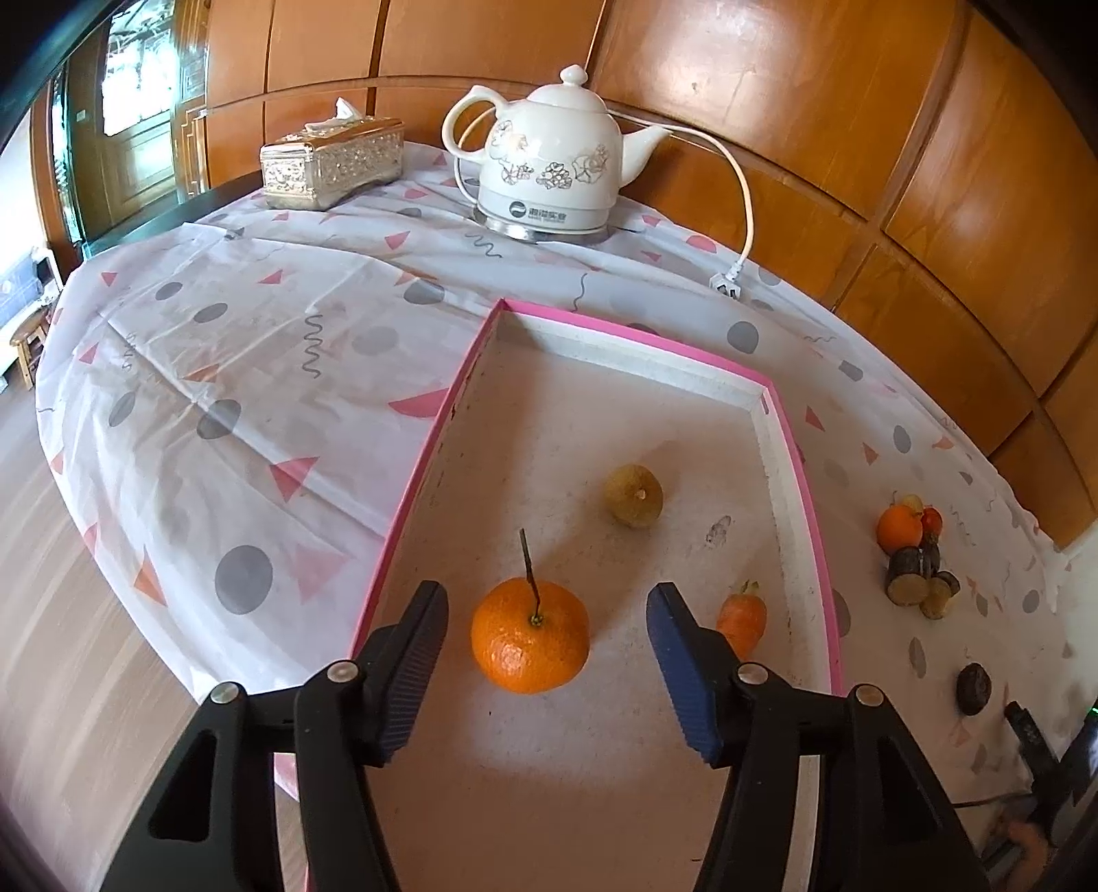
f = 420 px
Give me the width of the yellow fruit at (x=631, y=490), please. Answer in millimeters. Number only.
25
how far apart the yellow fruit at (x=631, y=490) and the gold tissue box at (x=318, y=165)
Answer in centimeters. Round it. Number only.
49
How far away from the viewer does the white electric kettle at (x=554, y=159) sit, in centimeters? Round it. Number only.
31
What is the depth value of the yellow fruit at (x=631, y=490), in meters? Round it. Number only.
0.18
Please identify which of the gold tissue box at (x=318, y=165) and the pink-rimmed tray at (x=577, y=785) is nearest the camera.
pink-rimmed tray
